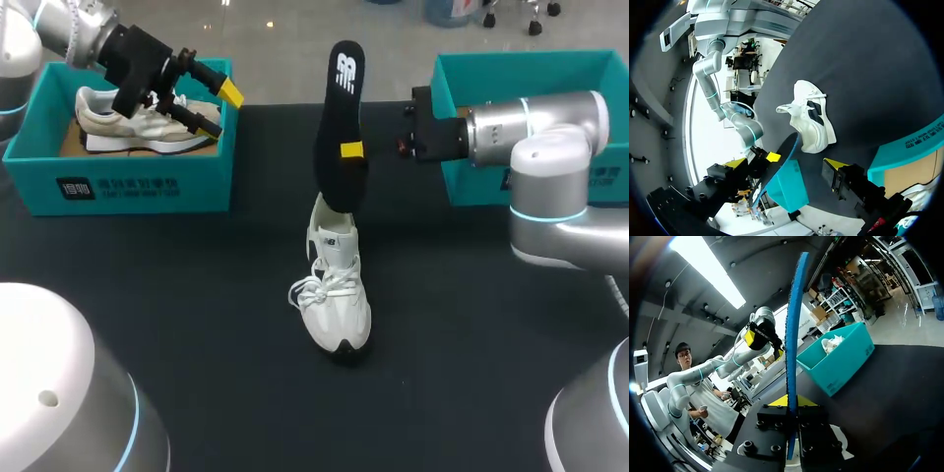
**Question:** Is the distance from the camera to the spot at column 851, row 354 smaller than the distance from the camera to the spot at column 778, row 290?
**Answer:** Yes.

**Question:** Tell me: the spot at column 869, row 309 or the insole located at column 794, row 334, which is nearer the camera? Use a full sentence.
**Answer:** Comparing the spot at column 869, row 309 and the insole located at column 794, row 334, the smaller distance from the camera belongs to the insole located at column 794, row 334.

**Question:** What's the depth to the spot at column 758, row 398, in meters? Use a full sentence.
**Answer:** The estimated depth of the spot at column 758, row 398 from the camera is 1.21 m.

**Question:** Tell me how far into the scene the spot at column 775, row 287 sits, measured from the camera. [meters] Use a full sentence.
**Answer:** The distance from the camera to the spot at column 775, row 287 is 3.81 m.

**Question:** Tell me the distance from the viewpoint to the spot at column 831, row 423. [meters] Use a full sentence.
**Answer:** The distance between the camera and the spot at column 831, row 423 comes out to 0.24 m.

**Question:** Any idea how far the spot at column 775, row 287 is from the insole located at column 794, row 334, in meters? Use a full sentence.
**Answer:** The direct distance between the spot at column 775, row 287 and the insole located at column 794, row 334 works out to 4.92 m.

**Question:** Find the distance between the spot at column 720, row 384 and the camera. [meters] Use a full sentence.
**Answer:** The spot at column 720, row 384 has a depth from the camera of 4.40 m.

